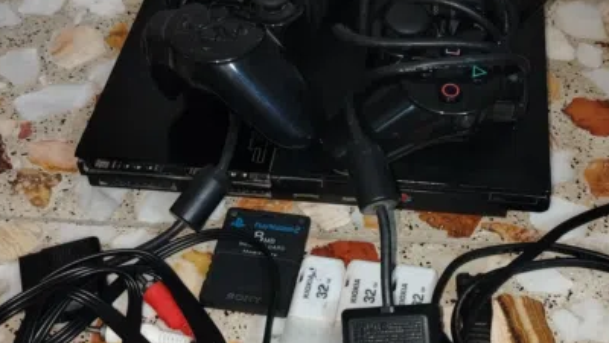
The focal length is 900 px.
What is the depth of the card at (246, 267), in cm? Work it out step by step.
Edge pixels: (271, 211), (241, 312)
True span ≈ 5.0 cm
Apparent span = √((271 - 241)² + (312 - 211)²) = 105 px
Depth = focal length · true span / apparent span = 900 · 5.0 / 105 = 42.9 cm
